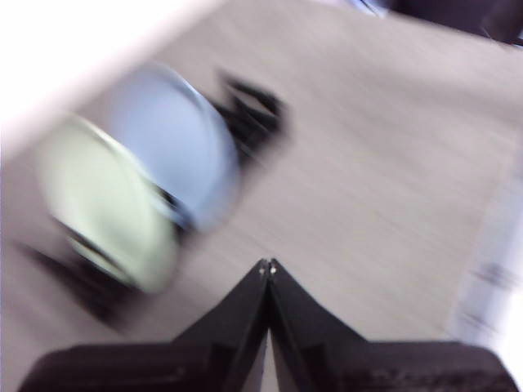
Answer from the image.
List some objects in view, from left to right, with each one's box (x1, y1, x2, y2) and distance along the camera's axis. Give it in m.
light green plate: [38, 115, 176, 292]; 0.485 m
light blue plate: [109, 65, 239, 230]; 0.507 m

